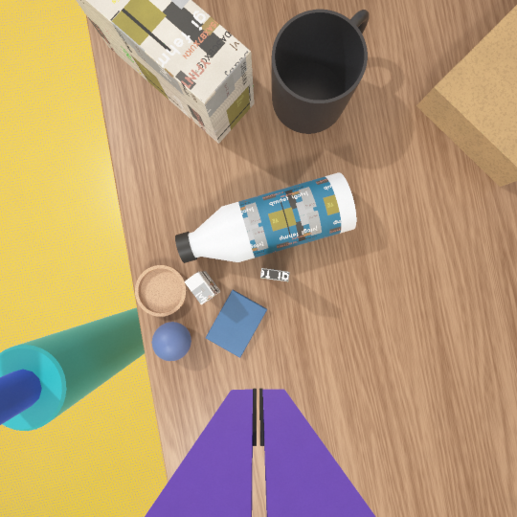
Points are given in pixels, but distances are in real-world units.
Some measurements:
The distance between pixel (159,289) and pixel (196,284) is 0.069 m.
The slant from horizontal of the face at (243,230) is 5 degrees.
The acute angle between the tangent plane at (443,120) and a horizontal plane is 90 degrees.
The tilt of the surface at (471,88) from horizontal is 0 degrees.
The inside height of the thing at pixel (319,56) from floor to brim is 0.078 m.
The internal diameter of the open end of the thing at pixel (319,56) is 0.079 m.
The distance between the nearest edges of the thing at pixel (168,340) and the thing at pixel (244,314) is 0.015 m.
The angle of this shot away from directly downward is 2 degrees.
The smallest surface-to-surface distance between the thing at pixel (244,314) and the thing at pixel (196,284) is 0.010 m.
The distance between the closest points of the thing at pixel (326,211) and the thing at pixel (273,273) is 0.012 m.
